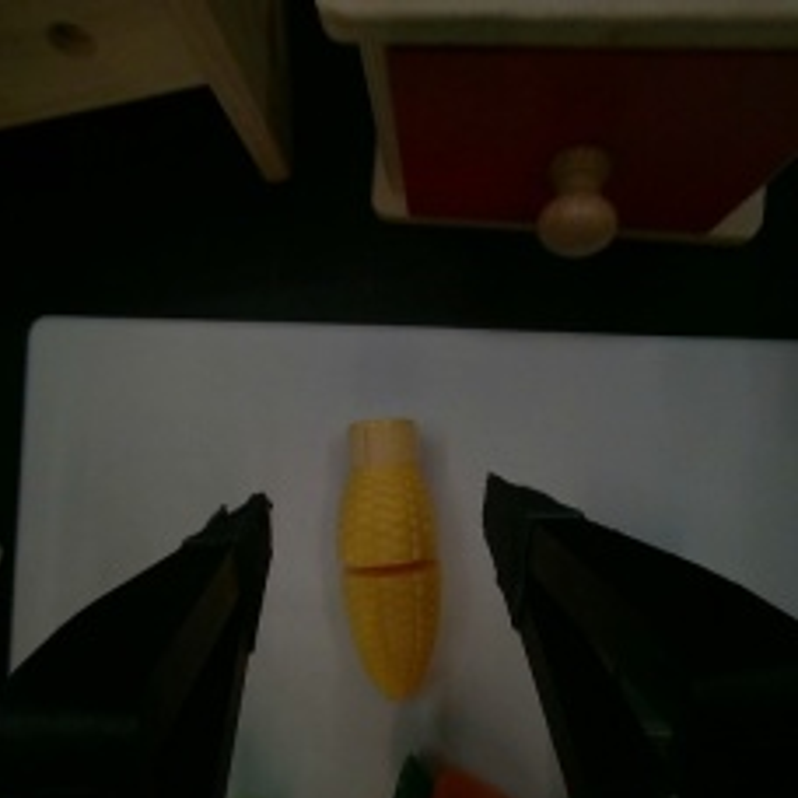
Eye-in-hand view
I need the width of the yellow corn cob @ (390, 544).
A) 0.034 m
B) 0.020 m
A
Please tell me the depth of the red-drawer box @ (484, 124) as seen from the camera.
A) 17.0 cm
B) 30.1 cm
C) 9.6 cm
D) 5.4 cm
A
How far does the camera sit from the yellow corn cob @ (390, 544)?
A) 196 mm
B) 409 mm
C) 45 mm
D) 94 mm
A
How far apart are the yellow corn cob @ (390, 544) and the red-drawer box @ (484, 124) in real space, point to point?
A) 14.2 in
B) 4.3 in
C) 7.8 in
B
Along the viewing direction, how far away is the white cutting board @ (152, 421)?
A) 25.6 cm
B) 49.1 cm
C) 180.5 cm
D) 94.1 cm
A
